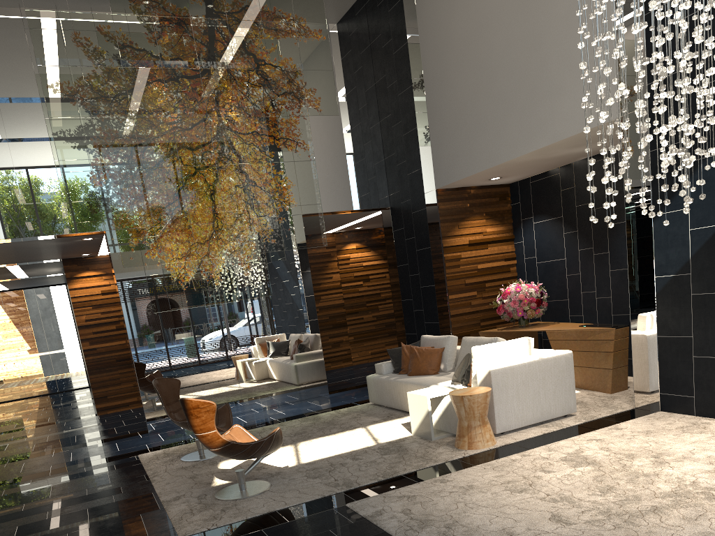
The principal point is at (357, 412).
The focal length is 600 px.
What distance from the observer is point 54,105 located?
682cm

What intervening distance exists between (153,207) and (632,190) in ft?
17.7

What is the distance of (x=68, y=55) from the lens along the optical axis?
22.3 ft

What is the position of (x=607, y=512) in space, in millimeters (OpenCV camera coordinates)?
(1559, 623, 3750)

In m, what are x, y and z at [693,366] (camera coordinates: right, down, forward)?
(3.06, -0.42, 5.48)

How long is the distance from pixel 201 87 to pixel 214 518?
5658 millimetres

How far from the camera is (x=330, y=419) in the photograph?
773 centimetres

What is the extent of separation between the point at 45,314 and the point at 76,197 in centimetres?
1014

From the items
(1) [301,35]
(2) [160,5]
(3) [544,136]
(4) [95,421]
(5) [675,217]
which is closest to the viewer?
(5) [675,217]

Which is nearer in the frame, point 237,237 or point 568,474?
point 568,474

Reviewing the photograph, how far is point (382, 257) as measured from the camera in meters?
13.0

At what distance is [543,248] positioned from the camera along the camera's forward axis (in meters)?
8.64

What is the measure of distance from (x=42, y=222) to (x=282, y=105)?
3.45 meters

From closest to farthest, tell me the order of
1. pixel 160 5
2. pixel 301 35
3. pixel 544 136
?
pixel 544 136, pixel 160 5, pixel 301 35

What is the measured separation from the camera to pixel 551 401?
601cm

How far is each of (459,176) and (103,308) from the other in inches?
262

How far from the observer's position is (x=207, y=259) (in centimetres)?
773

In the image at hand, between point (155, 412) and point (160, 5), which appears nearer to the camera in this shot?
point (160, 5)

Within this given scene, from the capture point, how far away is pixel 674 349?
562 centimetres

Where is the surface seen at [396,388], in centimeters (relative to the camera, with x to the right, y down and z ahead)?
(48, -30, 750)

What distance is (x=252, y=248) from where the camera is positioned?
7954 millimetres

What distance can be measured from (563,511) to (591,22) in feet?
15.7

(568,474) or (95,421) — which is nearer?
(568,474)
